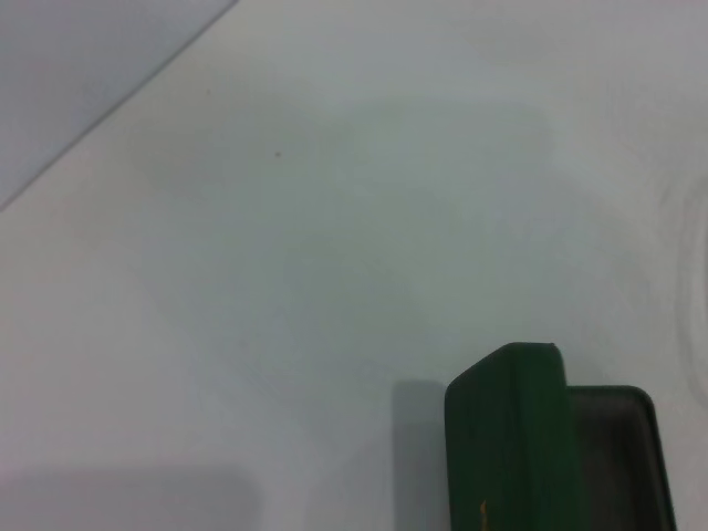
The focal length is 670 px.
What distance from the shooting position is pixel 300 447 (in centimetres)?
26.9

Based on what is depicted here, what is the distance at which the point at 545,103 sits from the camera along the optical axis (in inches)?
12.95

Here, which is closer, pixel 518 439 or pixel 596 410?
pixel 518 439

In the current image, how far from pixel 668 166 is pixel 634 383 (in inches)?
4.20

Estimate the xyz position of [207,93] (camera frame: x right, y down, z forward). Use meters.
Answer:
(-0.068, -0.086, 0.332)

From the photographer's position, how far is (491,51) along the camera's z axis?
0.34 meters

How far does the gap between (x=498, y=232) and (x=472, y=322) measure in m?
0.04

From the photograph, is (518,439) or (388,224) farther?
(388,224)

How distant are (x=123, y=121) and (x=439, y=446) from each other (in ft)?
0.69

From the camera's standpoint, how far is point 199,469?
10.48 inches

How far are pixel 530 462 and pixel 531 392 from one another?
0.02m

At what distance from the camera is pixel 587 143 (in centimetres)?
32.1

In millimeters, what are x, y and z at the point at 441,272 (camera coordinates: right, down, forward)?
(42, 2, 296)

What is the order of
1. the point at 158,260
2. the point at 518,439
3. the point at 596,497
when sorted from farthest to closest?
1. the point at 158,260
2. the point at 596,497
3. the point at 518,439

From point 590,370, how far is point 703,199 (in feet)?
0.33

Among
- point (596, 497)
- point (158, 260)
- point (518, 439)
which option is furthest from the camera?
point (158, 260)

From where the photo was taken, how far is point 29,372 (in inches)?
11.09

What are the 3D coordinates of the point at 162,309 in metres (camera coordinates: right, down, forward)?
(-0.080, 0.018, 0.291)

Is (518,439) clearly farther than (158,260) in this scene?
No

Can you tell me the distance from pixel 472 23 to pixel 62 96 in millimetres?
202

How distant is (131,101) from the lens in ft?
1.08

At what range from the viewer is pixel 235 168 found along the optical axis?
12.45 inches

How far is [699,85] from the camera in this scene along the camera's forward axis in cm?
33.3
